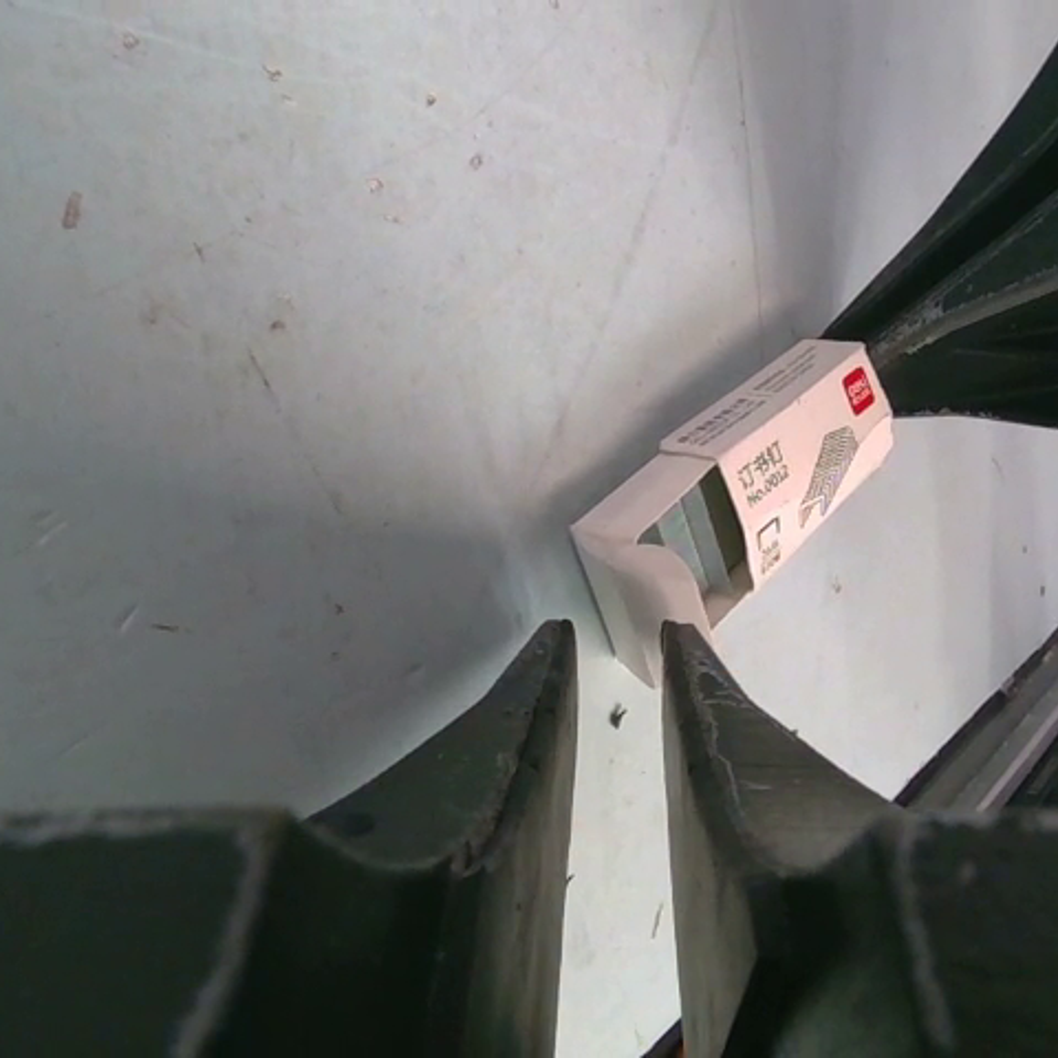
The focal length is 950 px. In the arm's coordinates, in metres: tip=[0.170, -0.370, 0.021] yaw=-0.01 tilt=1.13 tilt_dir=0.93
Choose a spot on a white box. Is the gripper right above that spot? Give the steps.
White box: at (708, 519)
Where the gripper would land: (548, 635)
Gap right in the picture ≈ 0.022 m
Gap up in the picture ≈ 0.019 m
Picture right, in the arm's axes = (cos(yaw), sin(yaw)) = (cos(-0.01), sin(-0.01)) = (1.000, -0.010)
Picture up, in the arm's axes = (-sin(yaw), cos(yaw)) = (0.010, 1.000)
Move = gap right · picture right + gap up · picture up = 0.022 · (1.000, -0.010) + 0.019 · (0.010, 1.000) = (0.022, 0.019) m
Goal = tip + move = (0.170, -0.370) + (0.022, 0.019) = (0.192, -0.351) m
Distance to move = √(0.022² + 0.019²) = 0.029 m
Lined up (within 0.02 m)? 0.029 ≥ 0.02, so no
